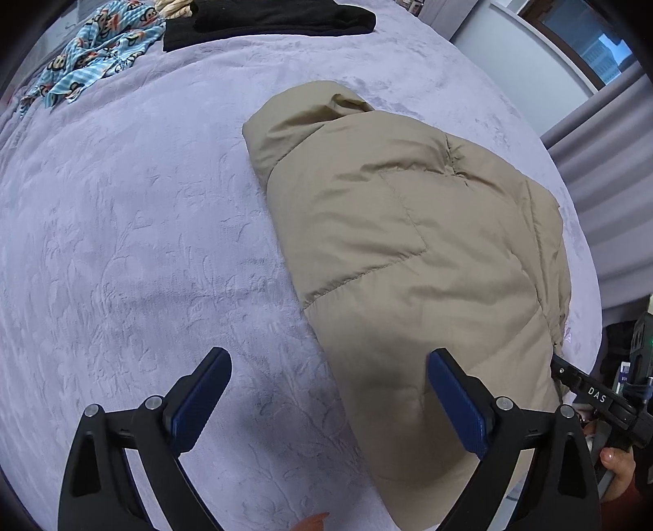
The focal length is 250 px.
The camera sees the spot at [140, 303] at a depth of seventeen centimetres.
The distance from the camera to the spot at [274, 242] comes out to twenty-two centimetres.
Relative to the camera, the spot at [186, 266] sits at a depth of nineteen centimetres.
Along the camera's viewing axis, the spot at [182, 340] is nineteen centimetres out.
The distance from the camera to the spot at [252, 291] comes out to twenty centimetres.
